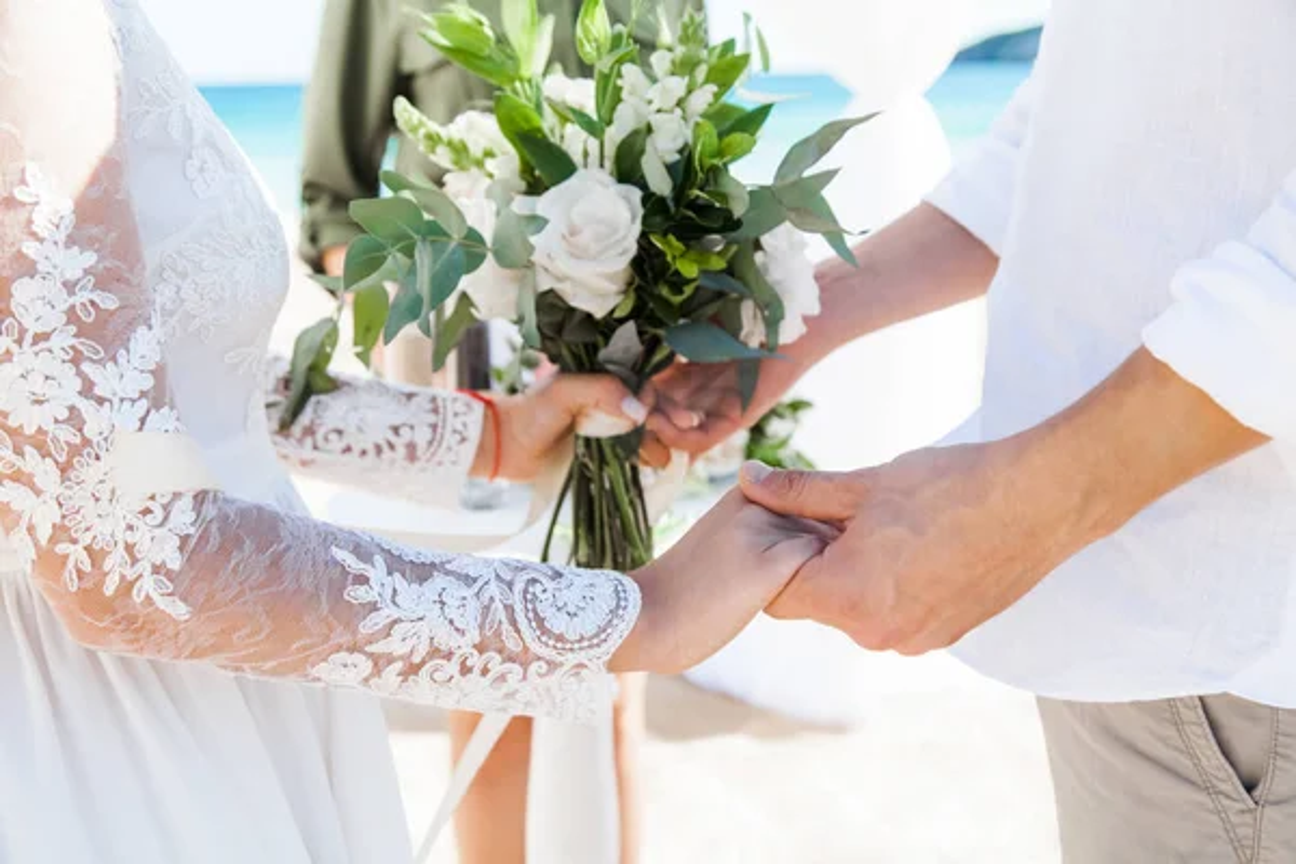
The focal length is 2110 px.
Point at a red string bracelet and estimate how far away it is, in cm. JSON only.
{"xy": [495, 426], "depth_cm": 134.7}
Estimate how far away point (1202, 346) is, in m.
1.00
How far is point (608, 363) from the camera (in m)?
1.25
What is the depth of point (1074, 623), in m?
1.10
